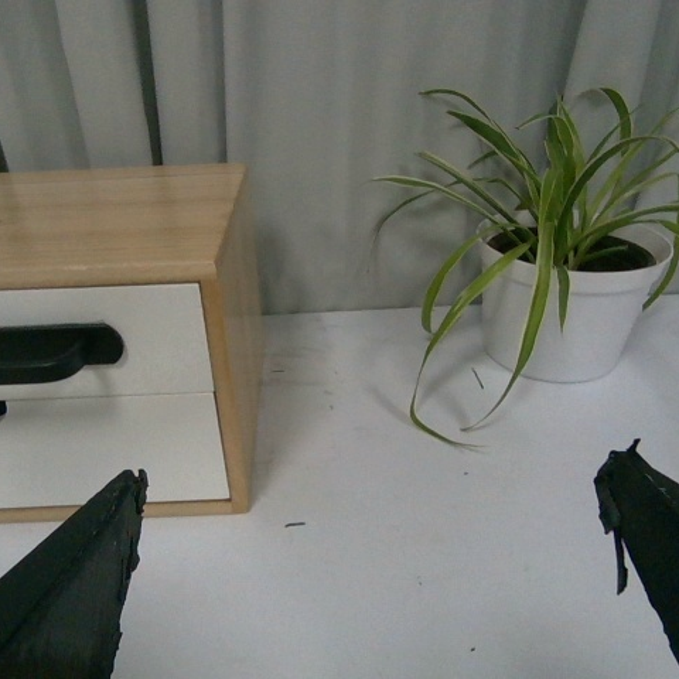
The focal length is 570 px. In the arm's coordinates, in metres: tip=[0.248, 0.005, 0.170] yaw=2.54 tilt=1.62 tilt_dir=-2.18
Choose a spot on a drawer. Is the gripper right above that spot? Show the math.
Drawer: pixel (154, 318)
Spot straight below the gripper: below the picture
Error right in the picture ~ -0.101 m
Error up in the picture ~ 0.236 m
Picture right, in the arm's axes = (cos(yaw), sin(yaw)) = (cos(2.54), sin(2.54)) = (-0.824, 0.566)
Picture up, in the arm's axes = (-sin(yaw), cos(yaw)) = (-0.566, -0.824)
Move = error right * picture right + error up * picture up = -0.101 * (-0.824, 0.566) + 0.236 * (-0.566, -0.824) = (-0.050, -0.252) m
New position = tip + move = (0.248, 0.005) + (-0.050, -0.252) = (0.198, -0.247) m
Length of the move = sqrt((-0.050)**2 + (-0.252)**2) = 0.257 m
Lined up (within 0.02 m)? 0.257 >= 0.02, so no
